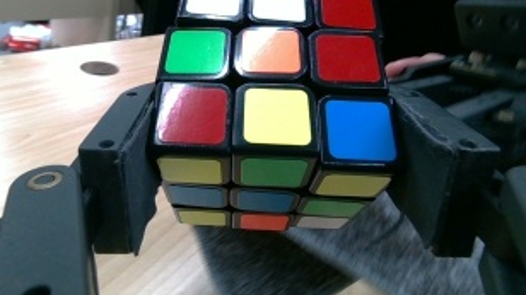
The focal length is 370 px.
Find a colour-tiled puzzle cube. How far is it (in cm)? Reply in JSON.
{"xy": [272, 144], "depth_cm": 8.5}
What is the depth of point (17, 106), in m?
0.36
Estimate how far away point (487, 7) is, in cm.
19.3
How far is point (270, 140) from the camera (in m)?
0.09
